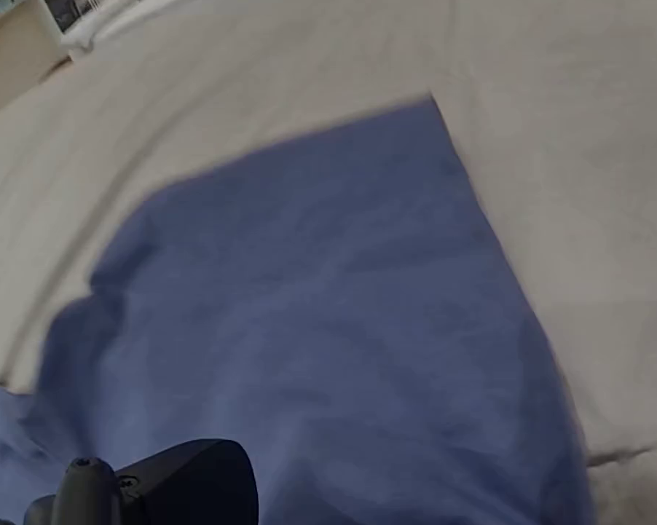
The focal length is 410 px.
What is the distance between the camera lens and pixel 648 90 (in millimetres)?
133

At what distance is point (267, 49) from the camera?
0.288 m

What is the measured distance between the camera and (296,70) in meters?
0.245

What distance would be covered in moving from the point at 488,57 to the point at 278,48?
0.161 meters

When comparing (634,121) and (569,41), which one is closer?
(634,121)

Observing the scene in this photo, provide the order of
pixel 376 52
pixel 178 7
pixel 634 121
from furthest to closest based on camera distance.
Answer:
pixel 178 7 → pixel 376 52 → pixel 634 121

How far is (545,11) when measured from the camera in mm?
199

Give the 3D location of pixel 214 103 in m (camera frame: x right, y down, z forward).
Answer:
(-0.080, -0.101, 0.261)

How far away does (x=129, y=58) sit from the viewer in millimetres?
476

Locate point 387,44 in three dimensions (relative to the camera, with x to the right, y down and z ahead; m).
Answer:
(0.029, -0.131, 0.227)

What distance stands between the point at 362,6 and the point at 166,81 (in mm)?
179

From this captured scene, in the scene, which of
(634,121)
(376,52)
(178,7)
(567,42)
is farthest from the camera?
(178,7)

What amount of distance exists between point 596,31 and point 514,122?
0.101 meters

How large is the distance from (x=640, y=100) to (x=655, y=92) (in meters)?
0.012

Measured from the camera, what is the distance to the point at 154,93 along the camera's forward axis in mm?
326

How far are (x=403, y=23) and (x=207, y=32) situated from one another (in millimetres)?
252

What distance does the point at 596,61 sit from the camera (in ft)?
0.508

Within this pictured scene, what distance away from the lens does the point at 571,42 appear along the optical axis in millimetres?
171

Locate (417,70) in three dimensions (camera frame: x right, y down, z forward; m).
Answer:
(0.041, -0.100, 0.197)

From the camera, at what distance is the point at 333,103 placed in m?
0.205

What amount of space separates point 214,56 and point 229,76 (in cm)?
6.7

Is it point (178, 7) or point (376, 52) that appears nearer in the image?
point (376, 52)
